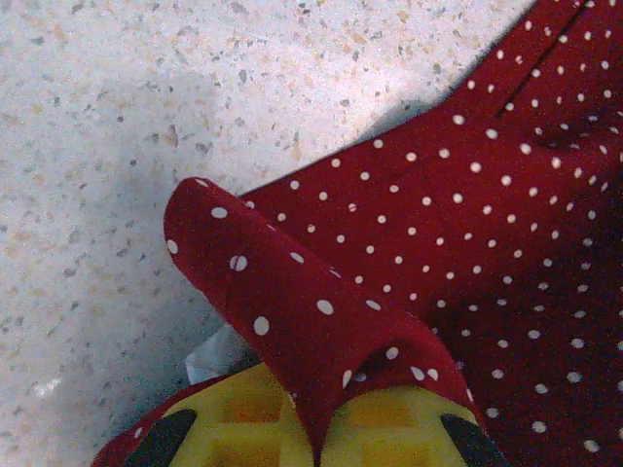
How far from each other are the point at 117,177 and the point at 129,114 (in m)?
0.019

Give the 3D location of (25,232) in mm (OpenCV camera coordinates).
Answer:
(-83, 0, 109)

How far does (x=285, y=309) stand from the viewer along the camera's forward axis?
7.4 centimetres

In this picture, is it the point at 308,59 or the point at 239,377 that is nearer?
the point at 239,377

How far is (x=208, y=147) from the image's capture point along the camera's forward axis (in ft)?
0.395

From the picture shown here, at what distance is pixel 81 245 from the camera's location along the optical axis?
0.115m

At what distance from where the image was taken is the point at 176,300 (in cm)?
12.9

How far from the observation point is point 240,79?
11.8cm

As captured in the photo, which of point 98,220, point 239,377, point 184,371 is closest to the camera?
point 239,377

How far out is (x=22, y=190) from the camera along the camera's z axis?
0.106 meters

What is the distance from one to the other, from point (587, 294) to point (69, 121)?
0.194 m

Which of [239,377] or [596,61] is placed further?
[596,61]

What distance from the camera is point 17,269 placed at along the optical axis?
0.363 ft

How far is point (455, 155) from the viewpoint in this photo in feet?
0.455

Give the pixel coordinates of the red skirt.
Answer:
[438,224]

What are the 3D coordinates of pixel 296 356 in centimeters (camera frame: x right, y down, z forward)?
(-0.3, 2.2, 6.8)

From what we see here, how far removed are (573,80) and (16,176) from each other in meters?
0.201
